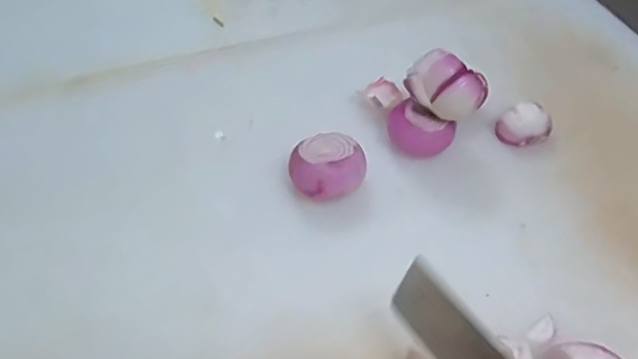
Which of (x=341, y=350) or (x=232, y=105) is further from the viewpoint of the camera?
(x=232, y=105)

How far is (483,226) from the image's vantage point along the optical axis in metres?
0.663

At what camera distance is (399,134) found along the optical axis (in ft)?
2.315

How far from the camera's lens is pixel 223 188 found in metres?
0.700

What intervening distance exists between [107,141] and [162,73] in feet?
0.428

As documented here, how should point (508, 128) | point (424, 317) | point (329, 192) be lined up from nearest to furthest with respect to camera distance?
point (424, 317) < point (329, 192) < point (508, 128)

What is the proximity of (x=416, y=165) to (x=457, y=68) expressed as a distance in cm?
12.8

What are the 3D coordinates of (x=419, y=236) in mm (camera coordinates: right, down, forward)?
(116, 67, 656)

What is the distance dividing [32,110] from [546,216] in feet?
2.099

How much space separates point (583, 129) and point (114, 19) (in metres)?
0.694

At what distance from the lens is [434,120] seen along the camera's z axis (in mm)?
695

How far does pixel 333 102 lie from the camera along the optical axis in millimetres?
778

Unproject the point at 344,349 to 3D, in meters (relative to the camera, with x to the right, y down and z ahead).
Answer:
(0.025, 0.171, 0.565)

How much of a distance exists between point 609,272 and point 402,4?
1.814 feet

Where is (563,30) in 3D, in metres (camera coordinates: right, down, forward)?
(0.389, -0.236, 0.908)

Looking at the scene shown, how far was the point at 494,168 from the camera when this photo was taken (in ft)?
2.323

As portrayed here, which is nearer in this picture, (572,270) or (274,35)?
(572,270)

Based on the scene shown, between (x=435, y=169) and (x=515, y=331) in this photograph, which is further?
(x=435, y=169)

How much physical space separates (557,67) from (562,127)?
0.466 feet

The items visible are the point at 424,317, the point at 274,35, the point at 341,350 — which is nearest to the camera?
the point at 424,317

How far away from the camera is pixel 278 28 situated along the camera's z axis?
88.4 cm

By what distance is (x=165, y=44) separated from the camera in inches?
32.84

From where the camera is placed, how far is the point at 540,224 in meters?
0.659
